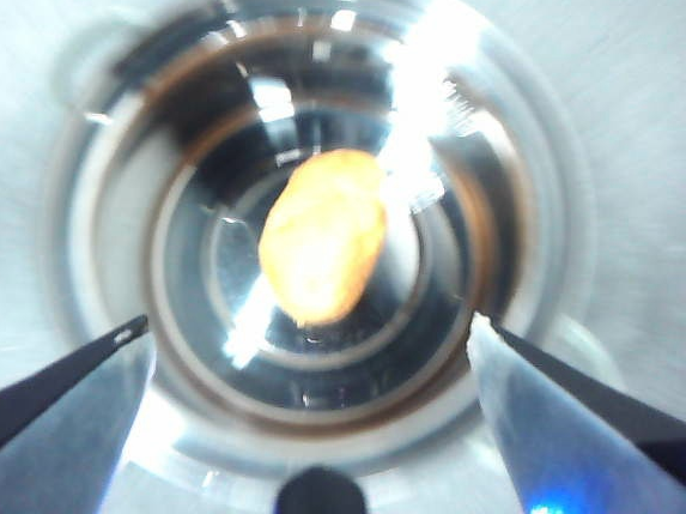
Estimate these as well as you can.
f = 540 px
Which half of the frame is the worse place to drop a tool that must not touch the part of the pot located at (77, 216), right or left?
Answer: left
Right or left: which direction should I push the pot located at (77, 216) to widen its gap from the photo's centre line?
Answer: left
